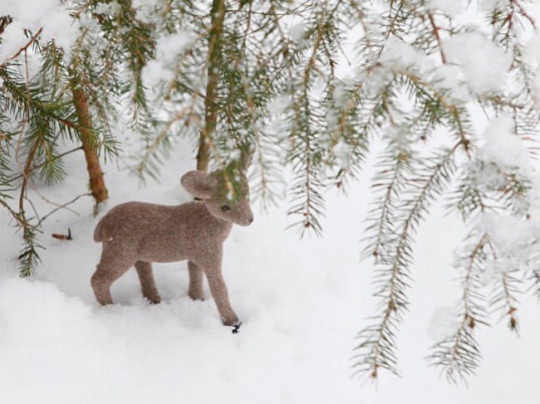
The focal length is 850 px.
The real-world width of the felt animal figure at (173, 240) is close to 12.0 centimeters.
